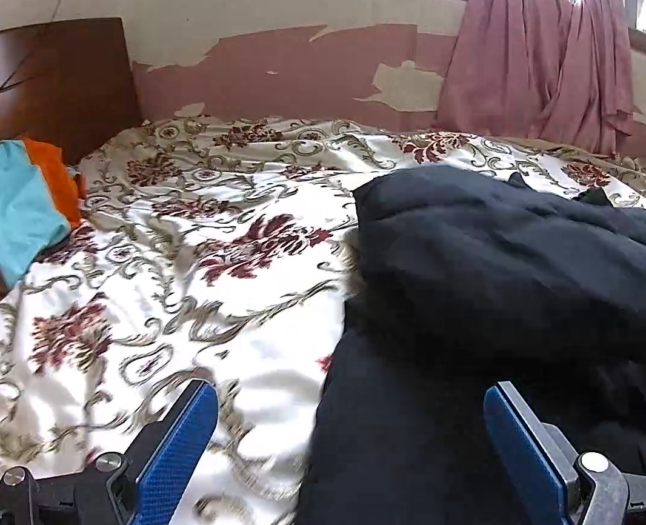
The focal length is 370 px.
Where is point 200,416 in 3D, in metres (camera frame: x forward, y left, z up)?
(0.100, 0.037, -0.045)

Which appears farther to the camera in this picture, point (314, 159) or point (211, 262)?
point (314, 159)

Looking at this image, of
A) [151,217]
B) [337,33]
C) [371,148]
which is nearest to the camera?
[151,217]

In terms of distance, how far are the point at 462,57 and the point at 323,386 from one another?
111.9 cm

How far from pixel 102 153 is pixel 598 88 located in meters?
1.521

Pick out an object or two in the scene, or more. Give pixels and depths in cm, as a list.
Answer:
- large dark navy padded jacket (569, 287): 16.5 cm
- floral bedspread (176, 287): 47.5 cm

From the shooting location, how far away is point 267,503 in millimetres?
159

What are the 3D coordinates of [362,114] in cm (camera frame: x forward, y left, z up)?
(116.1, -12.4, 48.8)

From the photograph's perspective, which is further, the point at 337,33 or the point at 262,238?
the point at 337,33

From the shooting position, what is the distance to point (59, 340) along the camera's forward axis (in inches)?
15.07

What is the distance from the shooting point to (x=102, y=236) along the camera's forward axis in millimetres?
621

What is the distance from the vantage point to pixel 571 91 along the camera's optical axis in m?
0.894

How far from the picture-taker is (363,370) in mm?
213

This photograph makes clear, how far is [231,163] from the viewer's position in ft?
2.890

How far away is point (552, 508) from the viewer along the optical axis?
5.5cm

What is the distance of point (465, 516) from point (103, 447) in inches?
9.79

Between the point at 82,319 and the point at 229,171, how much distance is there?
550 millimetres

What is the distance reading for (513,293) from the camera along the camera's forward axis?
18.3 centimetres
